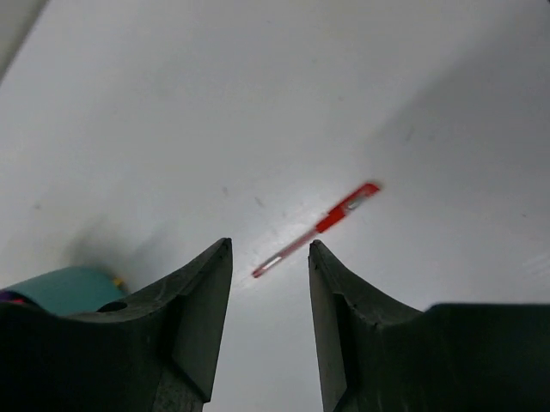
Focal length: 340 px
> Sideways adjustment for the pen at (297, 244)? Give it in centimetres. Leave out the unit. Count right as positive.
2.0
> Along the approach axis only, how far from the fingertips to the pen at (297, 244)? Give it in centimetres. Leave out the unit.
9.8
